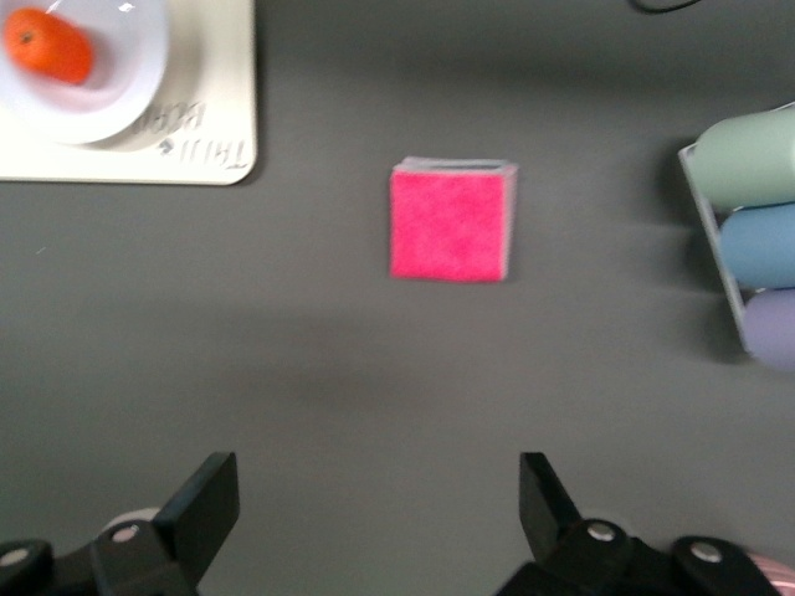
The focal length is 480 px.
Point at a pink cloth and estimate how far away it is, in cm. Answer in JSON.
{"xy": [451, 211], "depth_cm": 49.4}
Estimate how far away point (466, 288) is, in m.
0.522
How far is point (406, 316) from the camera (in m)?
0.536
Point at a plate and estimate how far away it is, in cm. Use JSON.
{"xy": [128, 30], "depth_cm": 51.9}
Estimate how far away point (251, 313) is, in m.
0.559
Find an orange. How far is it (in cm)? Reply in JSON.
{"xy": [42, 42], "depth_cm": 47.2}
